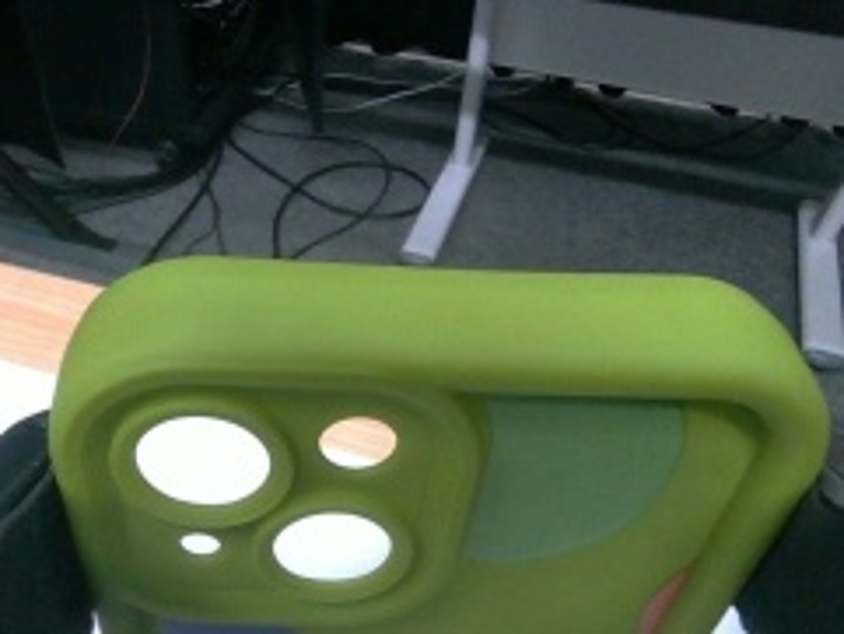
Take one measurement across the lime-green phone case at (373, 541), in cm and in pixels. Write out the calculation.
Actual size: about 7.1 cm
Edge pixels: (78, 541), (768, 541)
Size in the image = 768 - 78 = 690 px
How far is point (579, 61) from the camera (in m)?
1.482
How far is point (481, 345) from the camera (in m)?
0.066
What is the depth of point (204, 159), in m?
1.726
